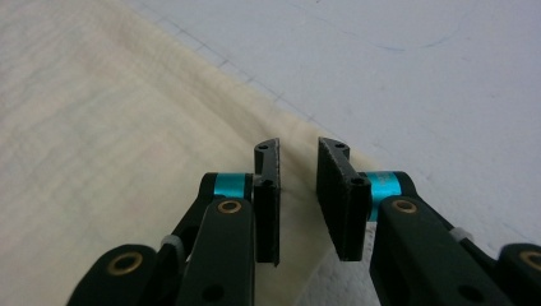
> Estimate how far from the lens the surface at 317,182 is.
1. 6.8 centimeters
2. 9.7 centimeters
2. 9.7 centimeters
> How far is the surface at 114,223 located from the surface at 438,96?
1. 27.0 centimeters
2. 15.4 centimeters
2. 15.4 centimeters
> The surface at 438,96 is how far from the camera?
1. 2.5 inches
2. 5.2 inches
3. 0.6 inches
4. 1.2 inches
2. 5.2 inches
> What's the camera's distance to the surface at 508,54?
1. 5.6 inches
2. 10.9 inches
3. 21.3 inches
1. 5.6 inches
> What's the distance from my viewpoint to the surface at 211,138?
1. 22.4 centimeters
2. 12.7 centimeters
2. 12.7 centimeters
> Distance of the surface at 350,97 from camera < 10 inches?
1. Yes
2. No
1. Yes
